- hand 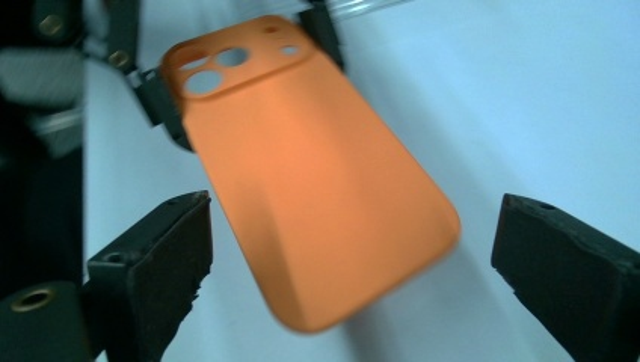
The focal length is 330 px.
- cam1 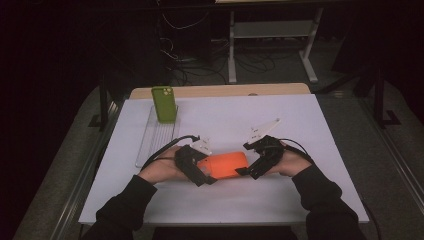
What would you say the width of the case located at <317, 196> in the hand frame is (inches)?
2.8
